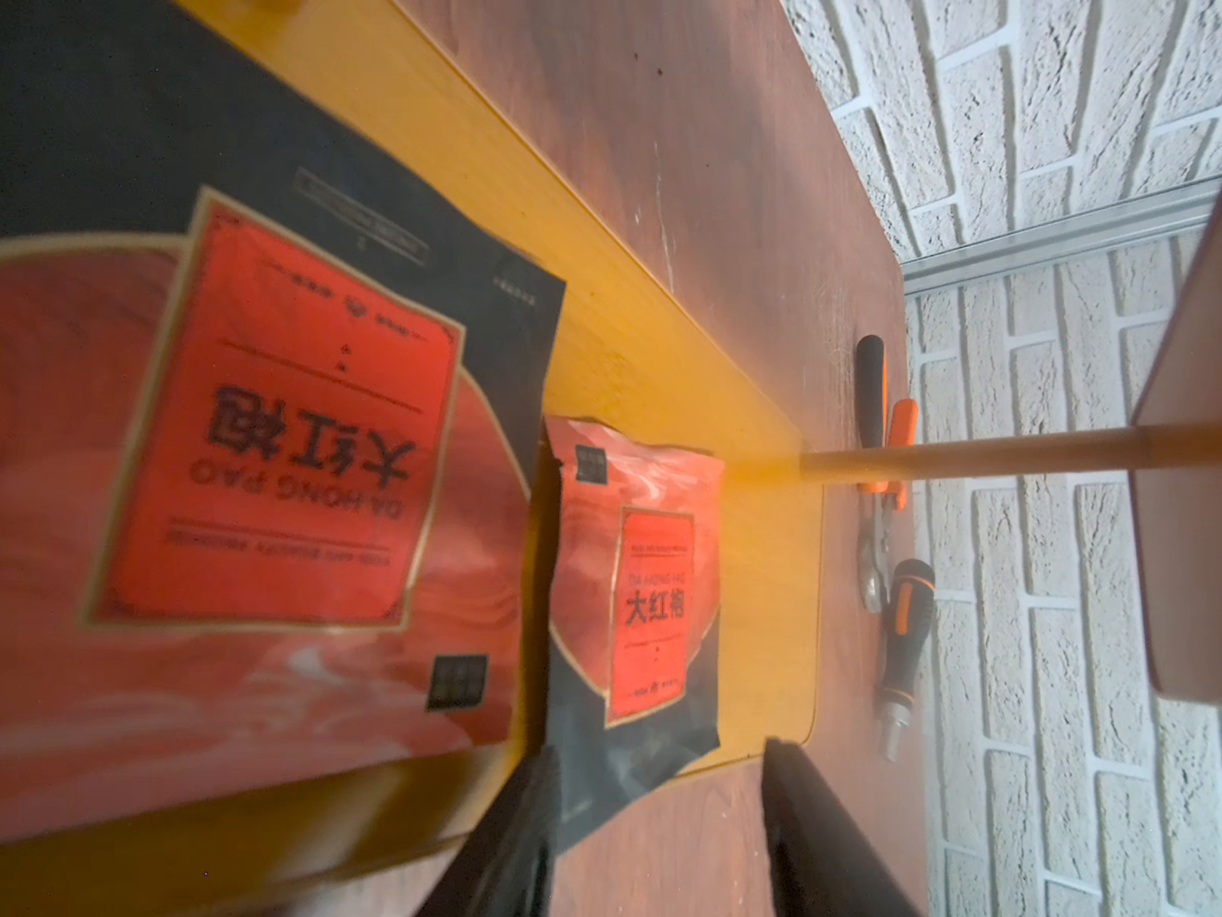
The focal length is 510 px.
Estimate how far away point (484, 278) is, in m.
0.10
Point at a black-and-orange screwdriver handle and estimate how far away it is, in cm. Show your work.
Location: (914, 594)
Endpoints: (886, 756), (919, 560)
Apparent span = √((919 − 886)² + (756 − 560)²) = 199 px
True span ≈ 14.6 cm
Depth = focal length × true span ÷ apparent span = 510 × 14.6 ÷ 199 = 37.4 cm
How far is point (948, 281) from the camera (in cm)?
60.9
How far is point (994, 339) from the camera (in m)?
0.59
